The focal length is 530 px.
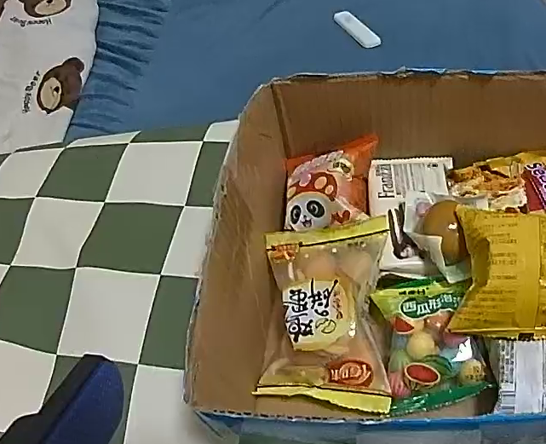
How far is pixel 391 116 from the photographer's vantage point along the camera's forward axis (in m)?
0.37

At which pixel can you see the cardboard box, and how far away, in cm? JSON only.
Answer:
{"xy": [237, 240], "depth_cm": 32.0}

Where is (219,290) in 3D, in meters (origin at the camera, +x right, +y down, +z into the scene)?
(-0.030, 0.037, 0.286)

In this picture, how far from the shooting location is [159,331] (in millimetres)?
362

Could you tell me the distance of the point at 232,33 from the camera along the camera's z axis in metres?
1.21

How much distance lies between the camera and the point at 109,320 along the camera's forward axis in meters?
0.37

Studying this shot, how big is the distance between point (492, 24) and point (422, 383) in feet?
3.60

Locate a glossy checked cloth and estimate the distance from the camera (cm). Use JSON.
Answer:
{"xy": [58, 240], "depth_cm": 42.9}

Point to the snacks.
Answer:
[467, 275]

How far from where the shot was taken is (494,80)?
33.6cm

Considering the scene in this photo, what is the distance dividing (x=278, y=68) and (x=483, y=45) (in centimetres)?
47.2

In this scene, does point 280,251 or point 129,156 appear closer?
point 280,251

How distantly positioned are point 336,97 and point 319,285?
0.449 feet

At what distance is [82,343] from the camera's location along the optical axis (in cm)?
36.7

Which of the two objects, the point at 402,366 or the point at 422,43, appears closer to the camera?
the point at 402,366

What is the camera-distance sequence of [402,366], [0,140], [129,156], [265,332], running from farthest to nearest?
[0,140] → [129,156] → [265,332] → [402,366]

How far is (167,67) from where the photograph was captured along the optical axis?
115.6cm

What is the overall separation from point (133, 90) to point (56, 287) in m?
0.81

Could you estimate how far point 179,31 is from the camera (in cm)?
123.7

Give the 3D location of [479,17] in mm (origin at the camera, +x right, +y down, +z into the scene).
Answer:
(498, -502, 1139)

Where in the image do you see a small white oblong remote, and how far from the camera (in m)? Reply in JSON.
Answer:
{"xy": [358, 27], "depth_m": 1.168}
